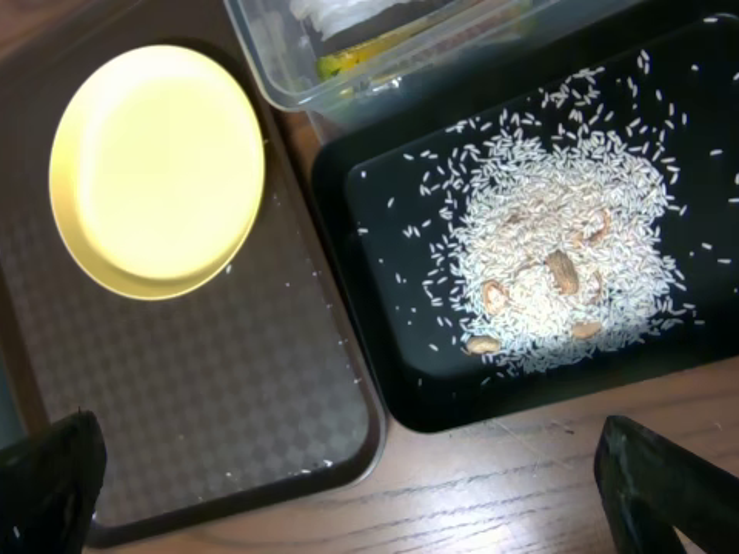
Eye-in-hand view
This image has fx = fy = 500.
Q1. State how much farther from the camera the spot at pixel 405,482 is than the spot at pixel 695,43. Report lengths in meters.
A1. 0.050 m

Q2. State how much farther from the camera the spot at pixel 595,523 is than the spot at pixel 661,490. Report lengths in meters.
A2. 0.234 m

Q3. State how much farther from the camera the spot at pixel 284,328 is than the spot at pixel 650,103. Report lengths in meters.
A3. 0.060 m

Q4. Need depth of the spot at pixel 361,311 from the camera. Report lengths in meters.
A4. 0.332 m

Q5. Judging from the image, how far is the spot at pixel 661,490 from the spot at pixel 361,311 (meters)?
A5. 0.259 m

